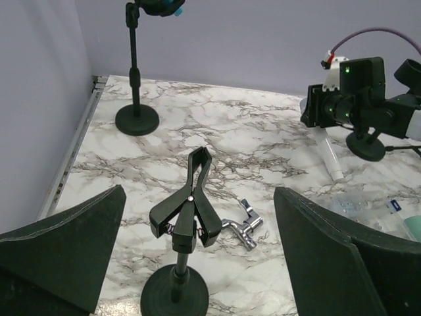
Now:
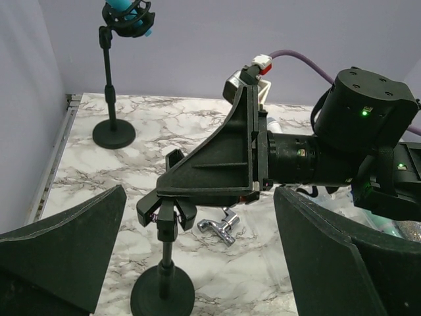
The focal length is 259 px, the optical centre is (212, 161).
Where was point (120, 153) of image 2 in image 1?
[142, 141]
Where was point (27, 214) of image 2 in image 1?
[45, 196]
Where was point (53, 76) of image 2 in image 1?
[80, 56]
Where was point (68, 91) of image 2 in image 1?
[95, 72]
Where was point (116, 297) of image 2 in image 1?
[126, 294]
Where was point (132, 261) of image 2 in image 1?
[146, 257]
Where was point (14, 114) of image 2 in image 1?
[36, 94]
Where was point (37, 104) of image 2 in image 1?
[61, 84]
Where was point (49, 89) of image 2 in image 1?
[74, 70]
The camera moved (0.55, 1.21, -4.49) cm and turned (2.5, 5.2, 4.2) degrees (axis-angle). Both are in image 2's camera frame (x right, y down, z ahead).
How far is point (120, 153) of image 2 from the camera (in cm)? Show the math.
Same point in image 1: (142, 141)
Lens distortion: small
With the camera's turn undone = (142, 141) rotated by (-2.5, -5.2, -4.2) degrees = (115, 158)
Disparity in x = 115 - 120 = -5 px, too small to triangulate
Depth by eye ≈ 65.7 cm
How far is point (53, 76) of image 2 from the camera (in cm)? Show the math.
Same point in image 1: (80, 56)
Lens distortion: small
With the camera's turn undone = (80, 56) rotated by (-2.5, -5.2, -4.2) degrees = (44, 75)
Disparity in x = 44 - 53 = -9 px, too small to triangulate
Depth by eye ≈ 70.2 cm
